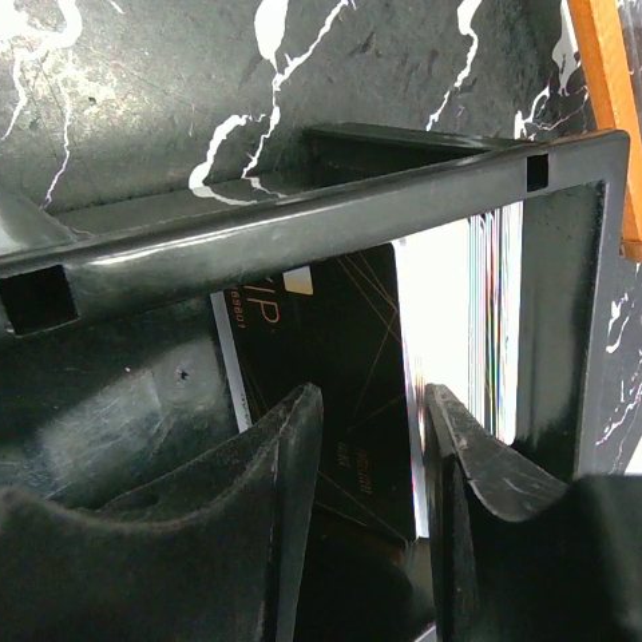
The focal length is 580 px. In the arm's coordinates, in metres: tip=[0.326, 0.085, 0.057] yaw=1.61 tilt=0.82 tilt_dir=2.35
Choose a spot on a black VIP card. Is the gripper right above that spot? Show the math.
Black VIP card: pixel (313, 317)
Spot straight below the gripper: (369, 395)
Offset right in the image ≈ -0.008 m
Offset up in the image ≈ 0.019 m
Image right, in the arm's axes = (cos(yaw), sin(yaw)) = (cos(1.61), sin(1.61)) = (-0.039, 0.999)
Image up, in the arm's axes = (-sin(yaw), cos(yaw)) = (-0.999, -0.039)
Move = offset right · image right + offset up · image up = -0.008 · (-0.039, 0.999) + 0.019 · (-0.999, -0.039) = (-0.019, -0.009) m
Target = tip + move = (0.326, 0.085) + (-0.019, -0.009) = (0.307, 0.076) m
Distance to move = √((-0.019)² + (-0.009)²) = 0.021 m
Lined up (within 0.02 m)? 0.021 ≥ 0.02, so no
